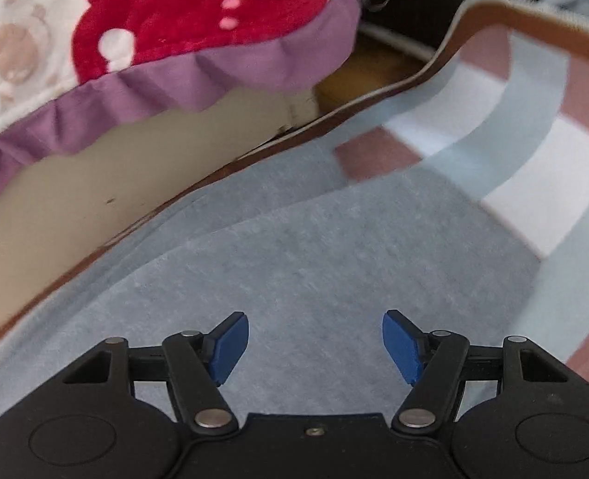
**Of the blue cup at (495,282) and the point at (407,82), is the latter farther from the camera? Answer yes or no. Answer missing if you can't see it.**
missing

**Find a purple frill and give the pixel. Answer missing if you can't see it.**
(143,91)

